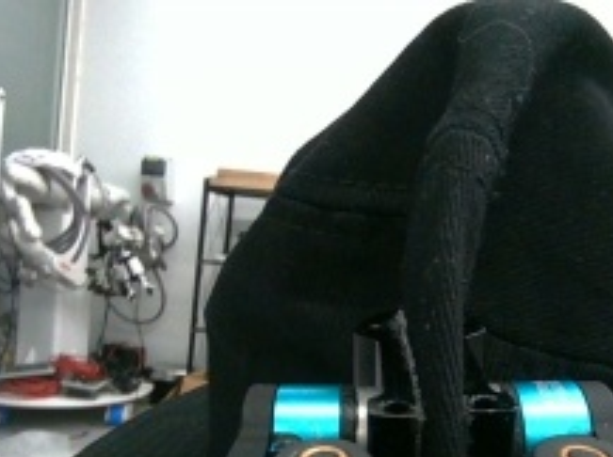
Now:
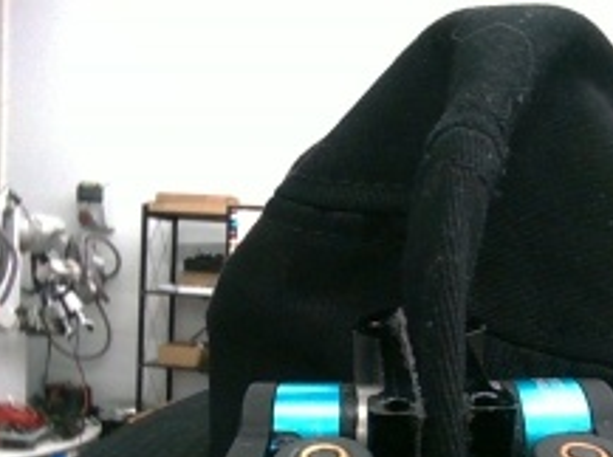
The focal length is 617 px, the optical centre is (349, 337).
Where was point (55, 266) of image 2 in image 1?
[121, 232]
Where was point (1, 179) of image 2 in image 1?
[72, 149]
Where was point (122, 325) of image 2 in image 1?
[177, 293]
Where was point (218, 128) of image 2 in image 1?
[278, 111]
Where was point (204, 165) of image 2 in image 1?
[263, 145]
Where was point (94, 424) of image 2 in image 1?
[147, 382]
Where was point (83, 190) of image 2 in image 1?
[147, 164]
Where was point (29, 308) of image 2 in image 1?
[97, 269]
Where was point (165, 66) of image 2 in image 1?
[231, 50]
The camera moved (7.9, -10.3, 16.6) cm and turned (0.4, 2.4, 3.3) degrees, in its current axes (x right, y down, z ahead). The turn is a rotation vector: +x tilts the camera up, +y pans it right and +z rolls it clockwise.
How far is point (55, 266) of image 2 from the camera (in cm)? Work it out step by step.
In image 1: (121, 232)
Lens distortion: small
Without the rotation = (121, 232) rotated by (-0.4, -2.4, -3.3) degrees = (86, 249)
Disparity in x = 86 − 55 = 31 px
Pixels from centre = 86 − 349 = -263 px
Depth = (focal length × move right − pixels from centre × move ahead) / disparity = (617 × 7.9 − (-263) × 16.6) / 31 = (4874.3 − (-4365.8)) / 31 = 9240.1 / 31 = 298.1 cm
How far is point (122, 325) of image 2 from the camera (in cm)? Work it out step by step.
In image 1: (177, 293)
Lens distortion: small
Without the rotation = (177, 293) rotated by (-0.4, -2.4, -3.3) degrees = (147, 308)
Disparity in x = 147 − 122 = 25 px
Pixels from centre = 147 − 349 = -202 px
Depth = (focal length × move right − pixels from centre × move ahead) / disparity = (617 × 7.9 − (-202) × 16.6) / 25 = (4874.3 − (-3353.2)) / 25 = 8227.5 / 25 = 329.1 cm
